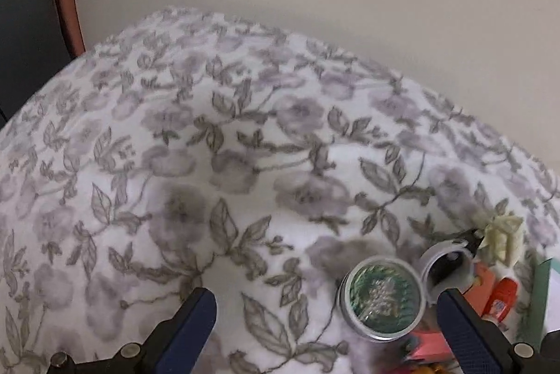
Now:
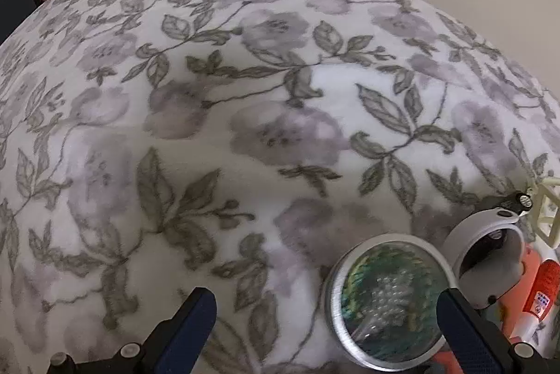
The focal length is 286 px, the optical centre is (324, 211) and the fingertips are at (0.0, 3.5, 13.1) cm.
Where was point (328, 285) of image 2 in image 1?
[342, 287]
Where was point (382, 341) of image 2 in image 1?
[377, 324]
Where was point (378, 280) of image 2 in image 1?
[372, 283]
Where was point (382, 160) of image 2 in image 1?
[376, 212]
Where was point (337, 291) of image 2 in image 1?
[347, 291]
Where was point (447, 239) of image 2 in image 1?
[419, 261]
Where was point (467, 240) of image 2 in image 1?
[430, 260]
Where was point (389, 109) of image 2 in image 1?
[381, 176]
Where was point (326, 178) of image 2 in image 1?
[339, 224]
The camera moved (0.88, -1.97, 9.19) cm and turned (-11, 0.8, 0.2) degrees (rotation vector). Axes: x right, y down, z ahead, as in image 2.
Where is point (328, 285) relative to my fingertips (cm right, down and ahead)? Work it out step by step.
In image 1: (342, 287)
Lens distortion: small
Without the rotation = (342, 287) rotated by (11, -0.8, -0.2) degrees = (338, 230)
Disparity in y = 230 − 285 = -55 px
Pixels from centre = 230 − 211 = 19 px
Depth = (focal length × move down − pixels from centre × move ahead) / disparity = (286 × (-1.97) − 19 × 9.19) / (-55) = (-563.42 − 174.61) / (-55) = -738.03 / (-55) = 13.4 cm
Right of the camera = (x − centre x) × depth / focal length = (328 − 324) × 13.4 / 286 = 0.2 cm
Down from the camera = (y − centre y) × depth / focal length = (285 − 211) × 13.4 / 286 = 3.5 cm
From the fingertips = (right, down, depth) − fingertips = (0.2, 3.5, 13.4) − (0.0, 3.5, 13.1) = (0.2, 0.0, 0.3) cm
Between the fingers? yes
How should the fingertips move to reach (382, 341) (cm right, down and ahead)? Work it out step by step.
In image 1: (377, 324)
Lens distortion: significant, but it mostly cancels in the depth
Without the rotation = (377, 324) rotated by (11, -0.8, -0.2) degrees = (370, 264)
Disparity in y = 264 − 341 = -77 px
Pixels from centre = 264 − 211 = 53 px
Depth = (focal length × move down − pixels from centre × move ahead) / disparity = (286 × (-1.97) − 53 × 9.19) / (-77) = (-563.42 − 487.07) / (-77) = -1050.49 / (-77) = 13.6 cm
Right of the camera ≈ 3.1 cm
Down from the camera ≈ 6.8 cm
From the fingertips = (right, down, depth) − fingertips = (3.1, 6.8, 13.6) − (0.0, 3.5, 13.1) = (3.1, 3.3, 0.5) cm
Between the fingers? no
